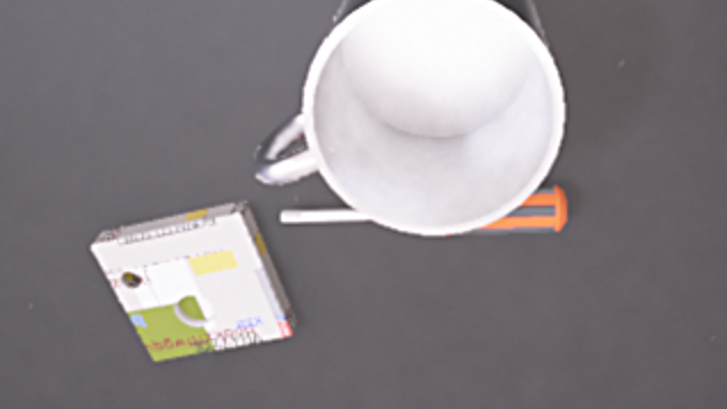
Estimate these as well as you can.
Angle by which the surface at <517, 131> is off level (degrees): 90
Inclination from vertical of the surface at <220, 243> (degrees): 90
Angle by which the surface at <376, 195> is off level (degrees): 90
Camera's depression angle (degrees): 62
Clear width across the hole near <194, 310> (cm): 2.0
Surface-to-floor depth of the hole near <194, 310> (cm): 0.6
